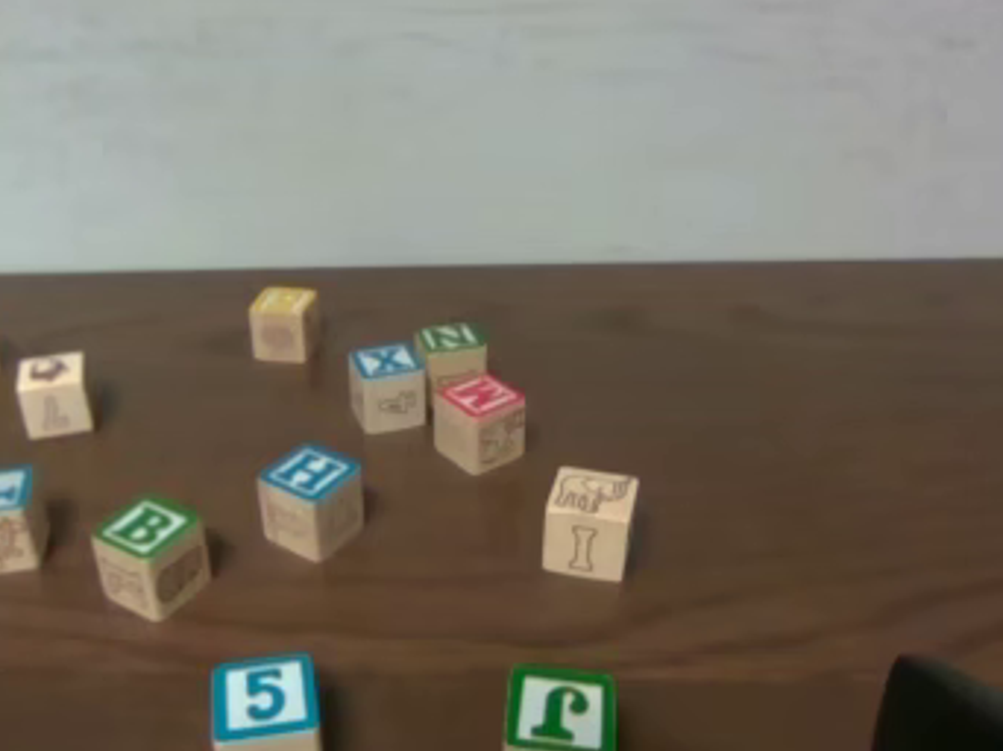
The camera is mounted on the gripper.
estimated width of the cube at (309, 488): 0.04 metres
